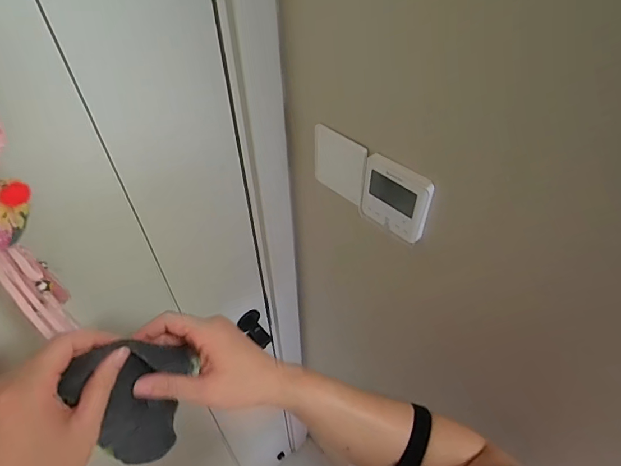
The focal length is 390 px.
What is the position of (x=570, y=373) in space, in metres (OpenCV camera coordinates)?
(0.273, 0.146, 0.406)

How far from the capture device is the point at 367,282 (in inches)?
25.66

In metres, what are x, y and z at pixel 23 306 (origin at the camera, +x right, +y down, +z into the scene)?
(-0.267, 0.068, 0.372)

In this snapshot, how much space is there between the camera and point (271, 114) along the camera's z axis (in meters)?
0.529

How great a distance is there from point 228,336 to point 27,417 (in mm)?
165

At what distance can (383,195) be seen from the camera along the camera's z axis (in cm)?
46.1

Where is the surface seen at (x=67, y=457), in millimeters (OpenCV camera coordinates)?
(-174, 161, 285)

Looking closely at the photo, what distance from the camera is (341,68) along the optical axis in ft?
1.980

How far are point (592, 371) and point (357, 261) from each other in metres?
0.350

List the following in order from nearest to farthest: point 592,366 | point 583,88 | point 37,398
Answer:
point 37,398
point 583,88
point 592,366

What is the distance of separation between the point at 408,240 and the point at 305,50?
1.157 ft

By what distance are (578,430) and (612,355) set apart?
14.8 cm

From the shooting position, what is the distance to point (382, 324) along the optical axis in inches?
25.83

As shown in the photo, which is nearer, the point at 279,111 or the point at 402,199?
the point at 402,199

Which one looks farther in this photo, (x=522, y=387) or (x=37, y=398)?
(x=522, y=387)

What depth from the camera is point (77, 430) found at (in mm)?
295

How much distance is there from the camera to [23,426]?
271 mm

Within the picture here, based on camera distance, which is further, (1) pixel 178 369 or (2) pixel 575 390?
(2) pixel 575 390

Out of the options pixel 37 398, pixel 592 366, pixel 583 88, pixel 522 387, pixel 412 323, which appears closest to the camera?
pixel 37 398

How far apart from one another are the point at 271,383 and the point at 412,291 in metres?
0.275

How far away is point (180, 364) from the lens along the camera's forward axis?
1.225 ft

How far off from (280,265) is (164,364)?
37.0 cm

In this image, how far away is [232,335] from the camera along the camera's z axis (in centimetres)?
39.3
